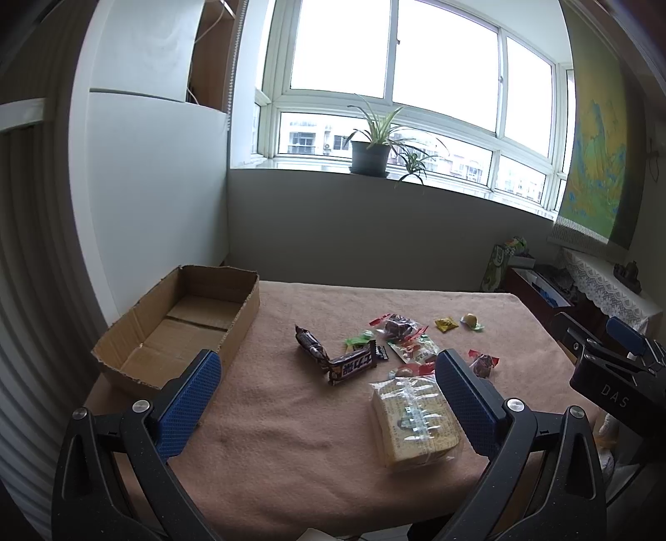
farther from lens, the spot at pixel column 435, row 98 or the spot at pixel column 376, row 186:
spot at pixel column 435, row 98
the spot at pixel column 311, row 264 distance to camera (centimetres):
98
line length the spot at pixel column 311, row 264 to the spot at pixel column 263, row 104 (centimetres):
103
